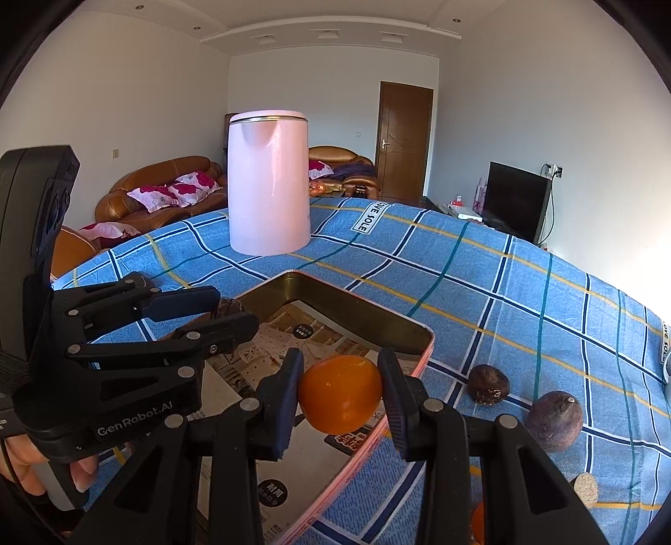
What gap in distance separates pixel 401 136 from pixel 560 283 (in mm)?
4236

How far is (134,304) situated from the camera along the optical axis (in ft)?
0.406

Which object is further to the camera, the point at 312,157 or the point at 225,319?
the point at 312,157

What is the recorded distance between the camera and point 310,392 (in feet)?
0.310

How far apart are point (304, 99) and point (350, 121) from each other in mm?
848

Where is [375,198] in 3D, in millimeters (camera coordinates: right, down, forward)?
(475, -1169, 3174)

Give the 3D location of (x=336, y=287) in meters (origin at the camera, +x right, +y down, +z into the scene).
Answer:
(-0.002, -0.001, 0.225)

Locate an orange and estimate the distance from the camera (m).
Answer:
(340, 398), 0.091 m

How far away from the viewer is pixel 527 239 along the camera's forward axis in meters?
1.254

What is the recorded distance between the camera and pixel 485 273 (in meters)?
0.320

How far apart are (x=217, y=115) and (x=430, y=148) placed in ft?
11.751

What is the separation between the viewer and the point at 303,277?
0.806 ft

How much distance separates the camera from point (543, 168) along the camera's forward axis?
1.127m

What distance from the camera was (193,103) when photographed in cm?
253.7

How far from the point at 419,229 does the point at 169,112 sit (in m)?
3.649

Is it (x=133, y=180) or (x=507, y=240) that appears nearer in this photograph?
(x=507, y=240)

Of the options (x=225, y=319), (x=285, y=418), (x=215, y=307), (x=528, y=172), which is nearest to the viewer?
(x=285, y=418)

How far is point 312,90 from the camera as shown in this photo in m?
3.210
